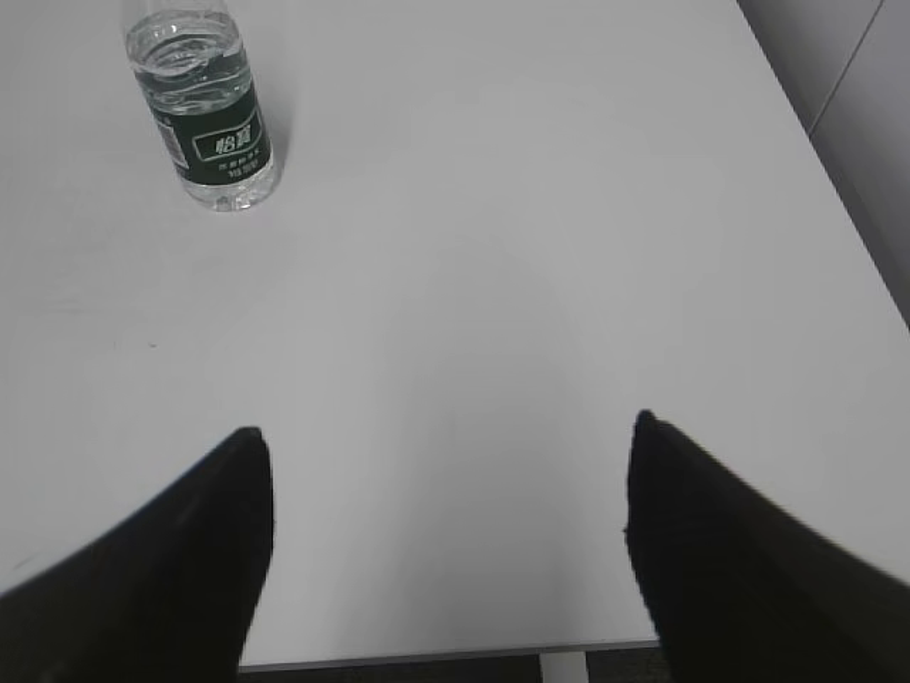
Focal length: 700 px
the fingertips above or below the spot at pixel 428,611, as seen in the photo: above
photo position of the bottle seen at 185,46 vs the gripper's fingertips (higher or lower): higher
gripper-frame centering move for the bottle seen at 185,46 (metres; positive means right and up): -0.131, 0.050
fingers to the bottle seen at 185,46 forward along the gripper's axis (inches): 11.4
